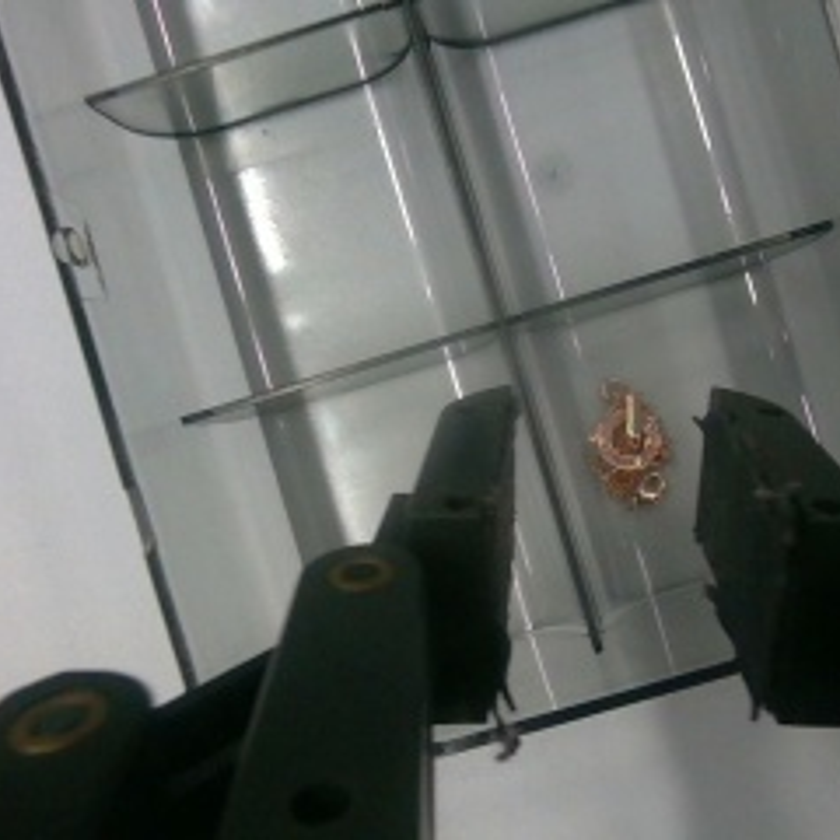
| max dimension of the trinket at pixel column 628, row 446 (centimeters) | 2 |
| the trinket at pixel column 628, row 446 camera distance (centimeters) | 15 |
